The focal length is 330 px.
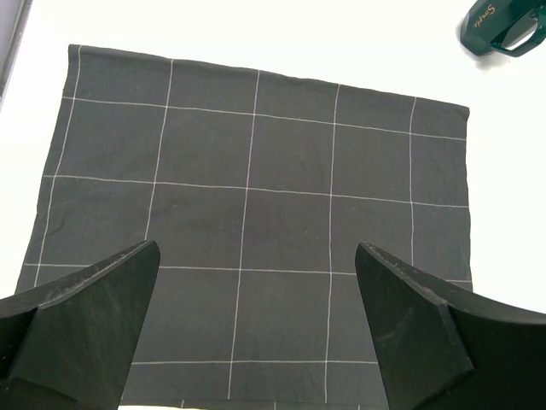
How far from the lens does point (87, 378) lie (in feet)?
0.30

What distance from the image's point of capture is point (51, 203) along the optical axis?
32.8cm

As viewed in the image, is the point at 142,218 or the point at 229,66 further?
the point at 229,66

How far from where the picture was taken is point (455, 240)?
0.38 meters

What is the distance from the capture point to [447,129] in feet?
1.36

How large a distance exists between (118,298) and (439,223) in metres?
0.37

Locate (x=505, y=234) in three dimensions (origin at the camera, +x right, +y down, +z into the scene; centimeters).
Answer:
(28.5, 2.9, 39.7)

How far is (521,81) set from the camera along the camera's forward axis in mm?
452

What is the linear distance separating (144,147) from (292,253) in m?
0.19

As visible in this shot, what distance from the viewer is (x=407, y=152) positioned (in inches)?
15.75

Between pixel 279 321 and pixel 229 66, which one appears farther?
pixel 229 66

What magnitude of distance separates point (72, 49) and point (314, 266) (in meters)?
0.35

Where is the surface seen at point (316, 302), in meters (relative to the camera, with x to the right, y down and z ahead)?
(0.049, 0.095, 0.343)

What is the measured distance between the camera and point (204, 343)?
319mm

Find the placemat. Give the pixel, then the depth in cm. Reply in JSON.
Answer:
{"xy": [256, 171], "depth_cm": 36.6}

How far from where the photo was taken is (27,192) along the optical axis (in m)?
0.33

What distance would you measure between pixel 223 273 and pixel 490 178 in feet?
1.13

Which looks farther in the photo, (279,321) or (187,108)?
(187,108)
